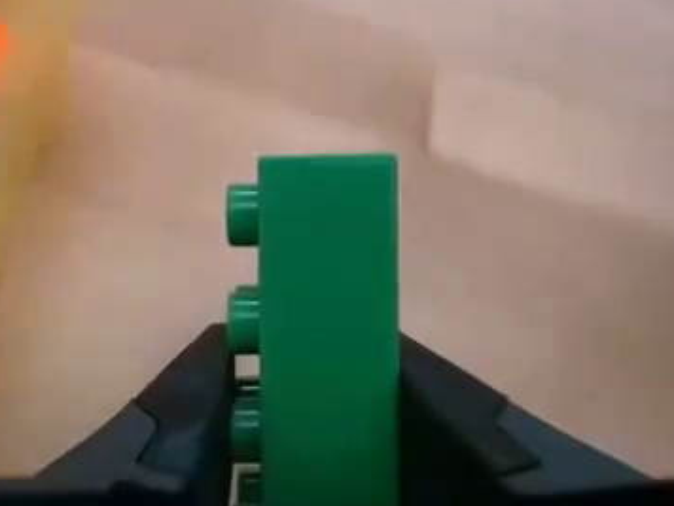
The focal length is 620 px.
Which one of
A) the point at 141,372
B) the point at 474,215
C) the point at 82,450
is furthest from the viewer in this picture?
the point at 474,215

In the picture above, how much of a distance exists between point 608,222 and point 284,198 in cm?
16.9

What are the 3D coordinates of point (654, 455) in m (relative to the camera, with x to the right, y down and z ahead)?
(0.094, 0.061, 0.199)

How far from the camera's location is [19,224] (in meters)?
0.164

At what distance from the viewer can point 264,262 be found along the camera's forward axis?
0.277 ft

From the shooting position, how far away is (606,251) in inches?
8.60

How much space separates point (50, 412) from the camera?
152mm

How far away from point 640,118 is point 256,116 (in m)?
0.144

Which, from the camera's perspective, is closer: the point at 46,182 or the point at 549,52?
the point at 46,182

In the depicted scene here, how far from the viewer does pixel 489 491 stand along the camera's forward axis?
0.215ft

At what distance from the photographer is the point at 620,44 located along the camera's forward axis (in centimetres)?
25.1

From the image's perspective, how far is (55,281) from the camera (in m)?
0.163

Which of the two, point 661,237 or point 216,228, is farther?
point 661,237

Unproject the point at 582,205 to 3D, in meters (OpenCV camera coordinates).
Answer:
(0.082, -0.016, 0.222)

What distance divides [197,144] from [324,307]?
0.118m

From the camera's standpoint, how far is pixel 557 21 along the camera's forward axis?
24.6 centimetres

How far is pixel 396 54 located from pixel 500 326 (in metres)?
0.101

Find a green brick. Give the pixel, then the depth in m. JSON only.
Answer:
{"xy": [328, 321], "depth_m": 0.085}
